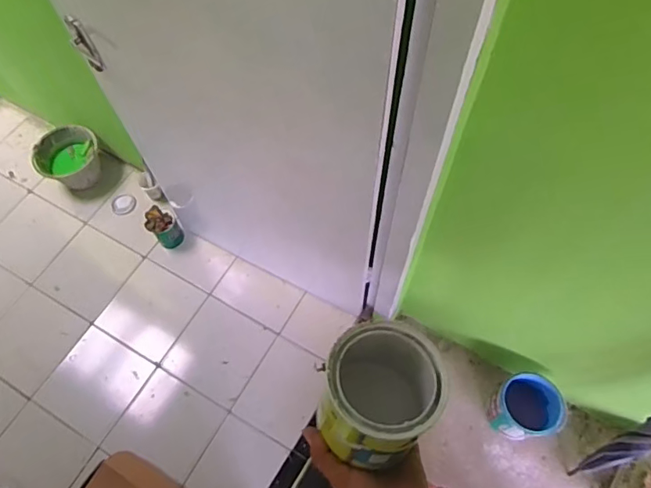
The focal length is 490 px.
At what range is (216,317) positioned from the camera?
1.874 m

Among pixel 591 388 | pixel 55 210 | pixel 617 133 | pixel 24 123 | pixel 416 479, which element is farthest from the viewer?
pixel 24 123

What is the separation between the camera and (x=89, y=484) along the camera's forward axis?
1522mm

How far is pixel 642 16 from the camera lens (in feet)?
3.167

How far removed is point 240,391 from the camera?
1.747m

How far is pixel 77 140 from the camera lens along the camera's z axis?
84.48 inches

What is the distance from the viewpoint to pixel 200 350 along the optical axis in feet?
6.003

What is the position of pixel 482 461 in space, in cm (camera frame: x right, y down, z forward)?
(51.5, 71.5, 162.6)

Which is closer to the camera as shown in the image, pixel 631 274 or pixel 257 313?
pixel 631 274

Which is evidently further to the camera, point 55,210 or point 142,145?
point 55,210

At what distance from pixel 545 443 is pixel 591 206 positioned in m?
0.884

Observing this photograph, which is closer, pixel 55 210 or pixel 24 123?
pixel 55 210

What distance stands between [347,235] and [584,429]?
103.9 cm

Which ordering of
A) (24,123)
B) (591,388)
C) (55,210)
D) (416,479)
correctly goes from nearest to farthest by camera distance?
(416,479), (591,388), (55,210), (24,123)

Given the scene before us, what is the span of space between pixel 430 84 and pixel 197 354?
139.7 cm

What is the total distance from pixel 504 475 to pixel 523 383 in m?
0.328

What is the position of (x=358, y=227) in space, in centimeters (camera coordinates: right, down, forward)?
(9.5, -4.8, 142.8)

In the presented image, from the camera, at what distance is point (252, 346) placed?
182.2 cm

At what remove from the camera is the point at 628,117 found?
3.476ft

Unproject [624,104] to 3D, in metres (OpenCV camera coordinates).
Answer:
(0.638, -0.298, 1.056)

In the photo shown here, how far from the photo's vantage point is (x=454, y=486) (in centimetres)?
157.9

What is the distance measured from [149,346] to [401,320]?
971 mm

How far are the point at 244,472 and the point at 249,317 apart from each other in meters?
0.535
